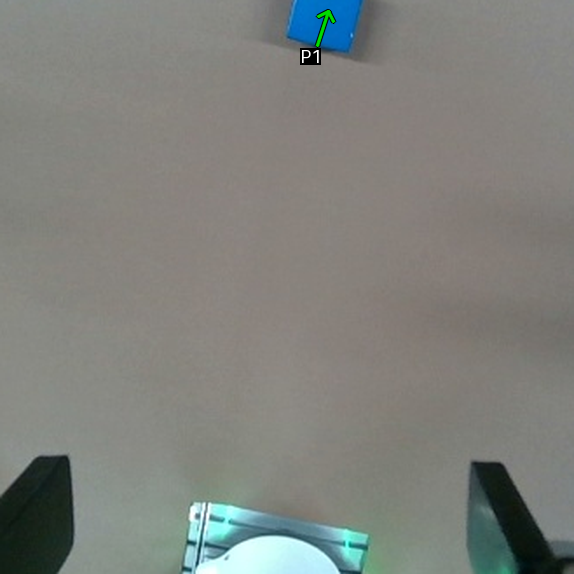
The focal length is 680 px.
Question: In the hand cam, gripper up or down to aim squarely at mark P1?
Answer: Up

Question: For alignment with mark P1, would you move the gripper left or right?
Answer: Right

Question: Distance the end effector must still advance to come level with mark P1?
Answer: About 14.6 in

